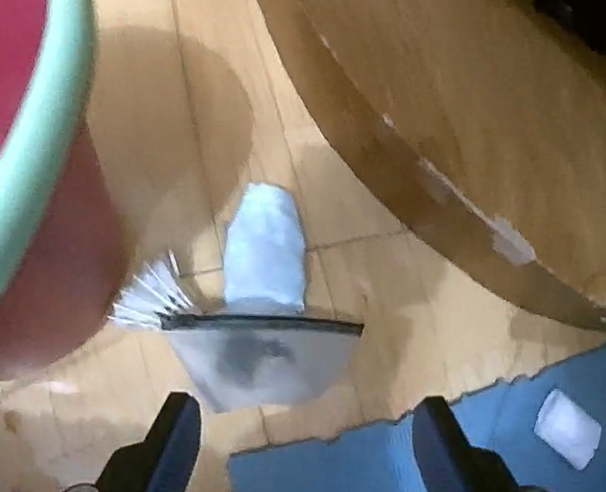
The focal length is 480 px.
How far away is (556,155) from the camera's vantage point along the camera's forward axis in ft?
1.087

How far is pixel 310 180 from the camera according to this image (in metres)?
0.422

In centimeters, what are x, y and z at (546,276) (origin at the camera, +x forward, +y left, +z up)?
(31.1, -17.5, -2.0)

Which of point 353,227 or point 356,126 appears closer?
point 356,126

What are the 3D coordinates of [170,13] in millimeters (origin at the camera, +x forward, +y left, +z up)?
(448, 138, 247)

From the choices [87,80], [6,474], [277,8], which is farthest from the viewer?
[277,8]

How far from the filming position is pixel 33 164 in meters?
0.127

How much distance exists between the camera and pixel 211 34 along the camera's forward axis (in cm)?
44.8

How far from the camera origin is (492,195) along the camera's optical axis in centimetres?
30.5

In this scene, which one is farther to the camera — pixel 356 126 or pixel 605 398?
pixel 605 398

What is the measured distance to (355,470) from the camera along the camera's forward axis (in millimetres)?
346

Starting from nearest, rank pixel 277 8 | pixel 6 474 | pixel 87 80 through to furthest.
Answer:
pixel 87 80 < pixel 6 474 < pixel 277 8

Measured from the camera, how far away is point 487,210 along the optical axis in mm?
302

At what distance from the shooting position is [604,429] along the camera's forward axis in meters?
0.395

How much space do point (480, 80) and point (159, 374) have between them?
33.7cm

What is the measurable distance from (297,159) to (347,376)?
0.636 ft

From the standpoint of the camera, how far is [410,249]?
42.2 centimetres

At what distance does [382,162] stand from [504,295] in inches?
6.85

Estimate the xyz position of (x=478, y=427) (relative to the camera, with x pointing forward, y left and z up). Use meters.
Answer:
(0.374, -0.153, -0.156)

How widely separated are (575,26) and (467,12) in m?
0.129

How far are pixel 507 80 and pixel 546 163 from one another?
0.074 meters

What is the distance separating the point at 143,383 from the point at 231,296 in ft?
0.321

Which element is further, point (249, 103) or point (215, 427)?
point (249, 103)
